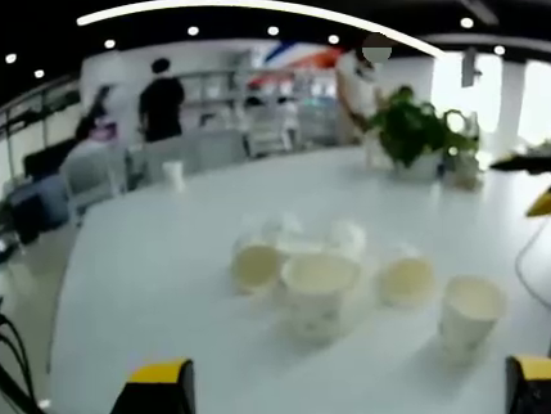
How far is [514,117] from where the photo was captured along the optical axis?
339.6cm

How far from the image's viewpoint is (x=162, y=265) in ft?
1.568

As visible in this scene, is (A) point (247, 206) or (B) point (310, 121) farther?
(B) point (310, 121)

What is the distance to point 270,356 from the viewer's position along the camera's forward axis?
0.897 feet

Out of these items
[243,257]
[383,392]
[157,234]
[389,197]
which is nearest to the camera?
[383,392]

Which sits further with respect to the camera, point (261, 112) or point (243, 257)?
point (261, 112)

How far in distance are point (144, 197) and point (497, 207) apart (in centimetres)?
116.7

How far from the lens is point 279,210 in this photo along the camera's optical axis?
0.668 meters

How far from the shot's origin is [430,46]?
168.20 inches

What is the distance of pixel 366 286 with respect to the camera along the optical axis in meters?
0.369

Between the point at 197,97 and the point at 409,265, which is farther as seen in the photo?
the point at 197,97

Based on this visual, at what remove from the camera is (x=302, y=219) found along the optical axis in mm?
609

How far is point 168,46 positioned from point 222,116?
1811 mm

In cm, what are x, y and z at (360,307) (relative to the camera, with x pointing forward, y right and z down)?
(32.9, 10.9, 13.2)

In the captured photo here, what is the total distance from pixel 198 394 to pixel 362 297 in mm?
249

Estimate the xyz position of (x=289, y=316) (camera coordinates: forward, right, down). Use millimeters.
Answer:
(331, 15, 139)

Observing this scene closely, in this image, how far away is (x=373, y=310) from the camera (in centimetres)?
32.0

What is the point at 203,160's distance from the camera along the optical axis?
3.802 feet

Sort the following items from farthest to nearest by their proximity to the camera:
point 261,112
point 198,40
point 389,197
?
1. point 198,40
2. point 261,112
3. point 389,197

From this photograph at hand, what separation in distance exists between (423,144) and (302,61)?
17.701 ft

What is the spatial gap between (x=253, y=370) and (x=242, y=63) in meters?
5.518

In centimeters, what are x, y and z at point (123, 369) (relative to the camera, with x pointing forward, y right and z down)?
(25.9, -20.3, 18.4)

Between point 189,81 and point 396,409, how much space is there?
5320 millimetres
